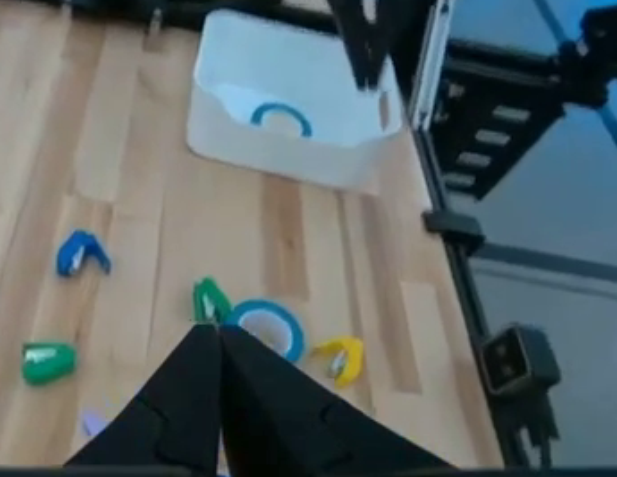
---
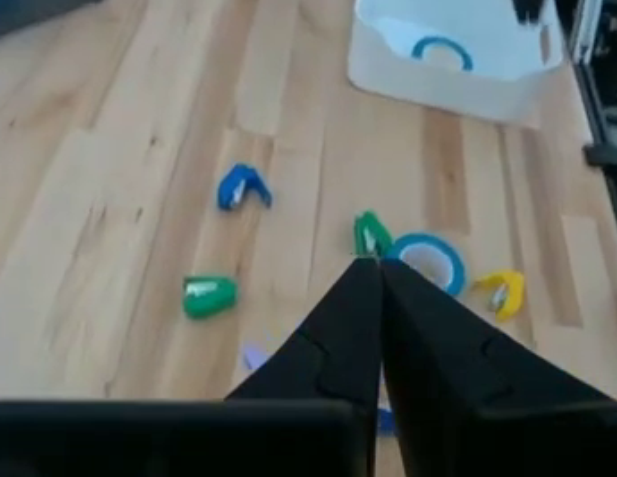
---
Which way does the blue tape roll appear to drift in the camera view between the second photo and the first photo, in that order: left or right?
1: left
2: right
1
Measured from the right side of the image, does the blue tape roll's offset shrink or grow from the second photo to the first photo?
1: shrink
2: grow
2
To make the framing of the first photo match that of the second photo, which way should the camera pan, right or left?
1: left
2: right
1
